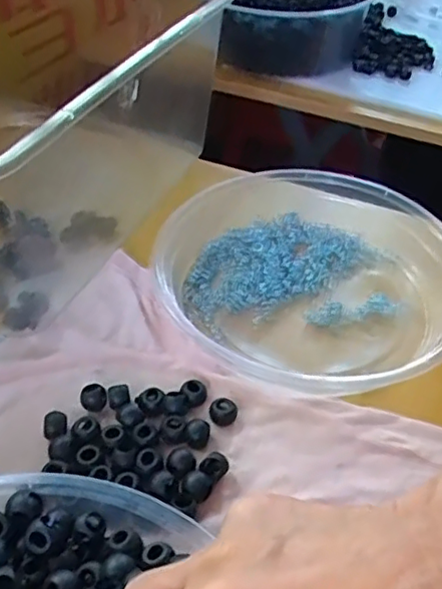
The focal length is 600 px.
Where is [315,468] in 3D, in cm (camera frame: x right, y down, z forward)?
(5.1, 9.4, 32.3)

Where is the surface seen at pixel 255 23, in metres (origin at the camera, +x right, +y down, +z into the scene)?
(0.040, -0.315, 0.698)

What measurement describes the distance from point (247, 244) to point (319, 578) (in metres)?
0.30

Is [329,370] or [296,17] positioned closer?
[329,370]

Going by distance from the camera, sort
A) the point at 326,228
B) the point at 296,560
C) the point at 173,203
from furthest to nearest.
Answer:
1. the point at 173,203
2. the point at 326,228
3. the point at 296,560

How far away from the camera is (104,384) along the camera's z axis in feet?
1.18

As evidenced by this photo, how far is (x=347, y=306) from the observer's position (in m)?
0.41

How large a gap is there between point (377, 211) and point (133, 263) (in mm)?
186

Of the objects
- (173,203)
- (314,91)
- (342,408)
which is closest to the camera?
(342,408)

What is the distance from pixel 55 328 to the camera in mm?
385

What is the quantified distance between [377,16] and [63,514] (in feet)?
2.80

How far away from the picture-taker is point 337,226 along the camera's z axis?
465mm

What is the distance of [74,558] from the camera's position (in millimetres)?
266

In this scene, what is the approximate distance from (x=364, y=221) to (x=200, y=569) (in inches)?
12.78

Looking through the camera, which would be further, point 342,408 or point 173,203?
point 173,203

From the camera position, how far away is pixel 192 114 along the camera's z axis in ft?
1.70

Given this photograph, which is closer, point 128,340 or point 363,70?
point 128,340

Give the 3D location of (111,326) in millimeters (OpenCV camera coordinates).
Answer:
(-71, 20, 391)

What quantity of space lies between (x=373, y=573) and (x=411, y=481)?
157mm

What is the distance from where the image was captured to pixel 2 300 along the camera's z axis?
1.238 ft

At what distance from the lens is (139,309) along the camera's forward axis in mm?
400

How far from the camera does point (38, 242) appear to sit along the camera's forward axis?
0.44m

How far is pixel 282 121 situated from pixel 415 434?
2.315 ft
